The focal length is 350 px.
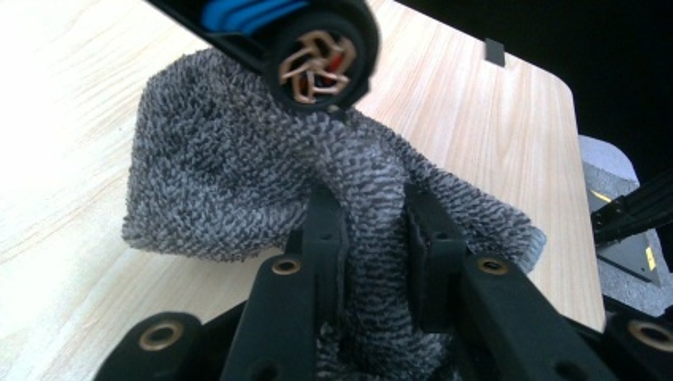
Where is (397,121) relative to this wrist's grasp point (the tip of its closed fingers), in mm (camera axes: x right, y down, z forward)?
(34, -58, 136)

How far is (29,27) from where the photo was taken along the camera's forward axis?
0.210 meters

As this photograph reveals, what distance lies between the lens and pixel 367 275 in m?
0.083

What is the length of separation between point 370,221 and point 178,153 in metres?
0.055

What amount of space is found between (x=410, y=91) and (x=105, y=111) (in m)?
0.209

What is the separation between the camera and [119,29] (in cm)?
23.1

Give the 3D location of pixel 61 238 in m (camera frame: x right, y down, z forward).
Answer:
(-0.116, 0.020, 0.143)

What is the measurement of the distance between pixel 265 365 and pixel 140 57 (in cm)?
23.5

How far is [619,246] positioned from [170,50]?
1554 millimetres

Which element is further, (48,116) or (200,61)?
(48,116)

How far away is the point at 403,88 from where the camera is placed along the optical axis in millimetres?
277

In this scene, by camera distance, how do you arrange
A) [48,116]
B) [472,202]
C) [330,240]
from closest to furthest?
[330,240] < [472,202] < [48,116]

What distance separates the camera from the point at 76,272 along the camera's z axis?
0.137 metres

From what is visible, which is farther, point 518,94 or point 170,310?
point 518,94

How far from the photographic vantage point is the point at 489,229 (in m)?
0.095

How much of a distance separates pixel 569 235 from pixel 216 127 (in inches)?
9.10

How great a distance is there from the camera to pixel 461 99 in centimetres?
28.9

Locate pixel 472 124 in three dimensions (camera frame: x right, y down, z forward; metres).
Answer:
(0.107, -0.052, 0.271)

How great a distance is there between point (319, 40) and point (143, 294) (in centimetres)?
12.6

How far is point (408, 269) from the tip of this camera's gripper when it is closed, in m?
0.033

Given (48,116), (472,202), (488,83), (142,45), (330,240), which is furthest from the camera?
(488,83)

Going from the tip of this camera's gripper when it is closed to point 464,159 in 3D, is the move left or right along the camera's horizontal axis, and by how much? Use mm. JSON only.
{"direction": "right", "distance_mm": 80}

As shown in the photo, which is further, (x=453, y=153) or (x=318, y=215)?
(x=453, y=153)

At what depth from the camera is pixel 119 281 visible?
140mm

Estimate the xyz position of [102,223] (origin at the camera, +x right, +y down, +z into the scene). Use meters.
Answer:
(-0.104, 0.014, 0.152)

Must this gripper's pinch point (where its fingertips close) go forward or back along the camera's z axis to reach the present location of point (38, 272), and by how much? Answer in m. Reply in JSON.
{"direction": "forward", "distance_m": 0.021}

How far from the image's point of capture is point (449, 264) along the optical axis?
7.2 centimetres
